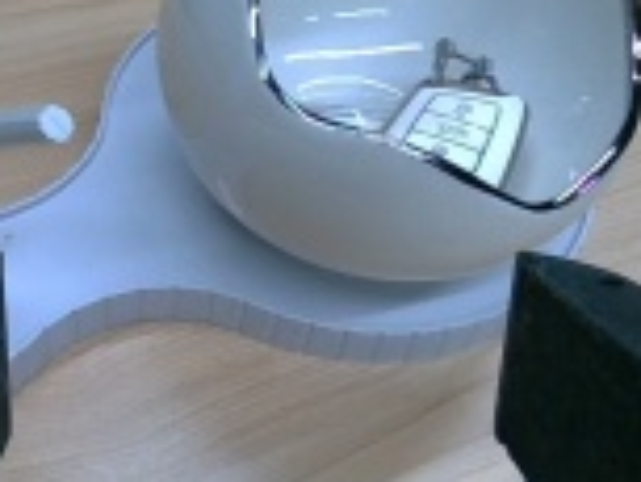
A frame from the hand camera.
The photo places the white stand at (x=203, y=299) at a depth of 26.8 centimeters.
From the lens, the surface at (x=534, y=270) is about 9.9 centimeters away.
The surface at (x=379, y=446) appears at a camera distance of 26.1 centimeters.
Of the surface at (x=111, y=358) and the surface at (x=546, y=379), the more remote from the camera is the surface at (x=111, y=358).
